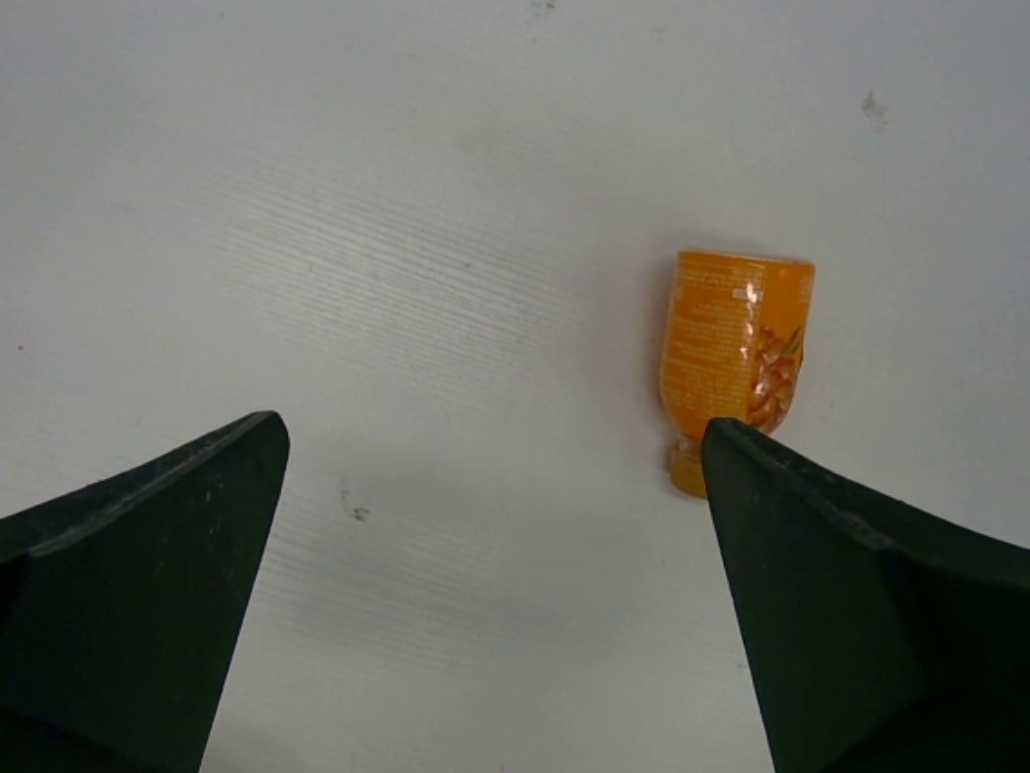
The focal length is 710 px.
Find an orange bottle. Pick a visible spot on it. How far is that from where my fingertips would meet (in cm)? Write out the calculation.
Where the fingertips would meet: at (494, 430), depth: about 14.9 cm
Orange bottle: at (735, 356), depth: about 30.6 cm
Forward = object depth - fingertip depth = 30.6 - 14.9 = 15.7 cm
Right of the fingertips: about 9.8 cm
Down from the fingertips: about -1.4 cm
Total distance = sqrt(forward^2 + right^2 + down^2) = sqrt(15.7^2 + 9.8^2 + (-1.4)^2) = 18.6 cm
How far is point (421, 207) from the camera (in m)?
0.34
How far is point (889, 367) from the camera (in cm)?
38.9
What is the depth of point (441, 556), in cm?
33.9
